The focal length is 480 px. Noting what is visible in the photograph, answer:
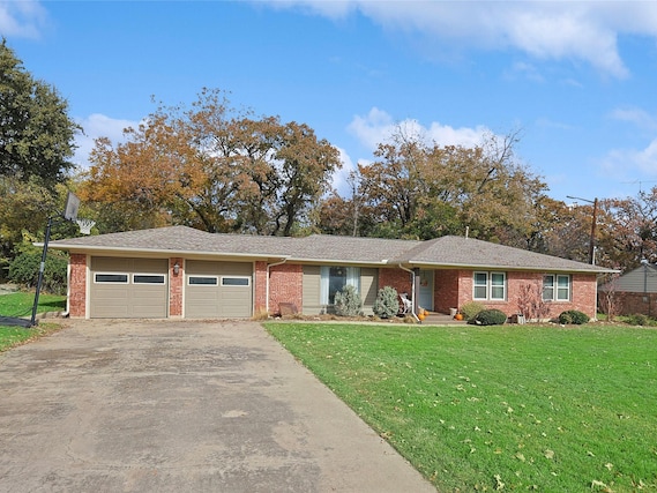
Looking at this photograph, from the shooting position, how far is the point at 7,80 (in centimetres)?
2800

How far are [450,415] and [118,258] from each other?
14024 mm

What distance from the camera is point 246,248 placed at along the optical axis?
17905 mm

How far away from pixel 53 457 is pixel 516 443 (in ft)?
14.3

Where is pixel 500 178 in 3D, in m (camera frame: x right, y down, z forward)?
(11.93, -4.72, 32.83)

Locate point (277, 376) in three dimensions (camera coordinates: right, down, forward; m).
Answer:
(-0.83, 2.14, 7.89)

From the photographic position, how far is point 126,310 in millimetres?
16608

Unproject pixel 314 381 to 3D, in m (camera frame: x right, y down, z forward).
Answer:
(-0.22, 2.14, 7.58)

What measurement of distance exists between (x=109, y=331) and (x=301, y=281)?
7.79m

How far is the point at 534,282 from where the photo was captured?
2051 centimetres

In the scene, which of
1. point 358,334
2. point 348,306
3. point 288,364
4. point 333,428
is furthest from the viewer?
point 348,306

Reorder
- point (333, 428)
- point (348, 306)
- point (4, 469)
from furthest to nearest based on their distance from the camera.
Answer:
point (348, 306)
point (333, 428)
point (4, 469)

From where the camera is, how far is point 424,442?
476cm

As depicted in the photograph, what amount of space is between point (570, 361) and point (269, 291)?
11.3 metres

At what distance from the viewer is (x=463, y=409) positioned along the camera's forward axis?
5947 mm

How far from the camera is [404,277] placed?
2067 cm

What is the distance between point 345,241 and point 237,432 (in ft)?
56.5

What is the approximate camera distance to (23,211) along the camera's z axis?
29.1 m

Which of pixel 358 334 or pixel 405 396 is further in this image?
pixel 358 334

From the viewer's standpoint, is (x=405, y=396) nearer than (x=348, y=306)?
Yes

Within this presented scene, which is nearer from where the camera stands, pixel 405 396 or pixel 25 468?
pixel 25 468

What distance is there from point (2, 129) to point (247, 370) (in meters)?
27.8

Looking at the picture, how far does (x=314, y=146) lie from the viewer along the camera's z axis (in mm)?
31053
